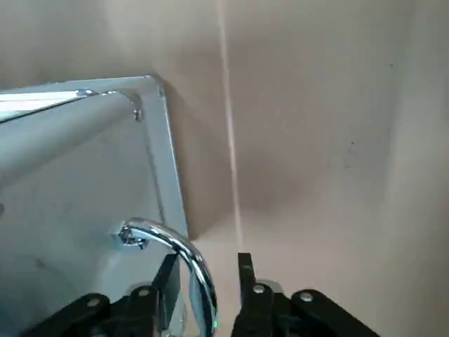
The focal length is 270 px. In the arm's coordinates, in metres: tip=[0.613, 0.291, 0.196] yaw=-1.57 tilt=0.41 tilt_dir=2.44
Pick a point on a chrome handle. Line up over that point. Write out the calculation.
Chrome handle: pixel (188, 255)
Going straight down, the gripper lands at: (261, 152)
Gap right in the picture ≈ -0.012 m
Gap up in the picture ≈ 0.007 m, after correcting for the viewing angle (in raw pixels, the point is below the landing spot)
Picture right, in the arm's axes = (cos(yaw), sin(yaw)) = (cos(-1.57), sin(-1.57)) = (0.001, -1.000)
Picture up, in the arm's axes = (-sin(yaw), cos(yaw)) = (1.000, 0.001)
Move = gap right * picture right + gap up * picture up = -0.012 * (0.001, -1.000) + 0.007 * (1.000, 0.001) = (0.007, 0.012) m
Goal = tip + move = (0.613, 0.291) + (0.007, 0.012) = (0.620, 0.303) m
Distance to move = sqrt(0.007^2 + 0.012^2) = 0.014 m
Lined up before moving (within 0.02 m)? 0.014 < 0.02, so yes
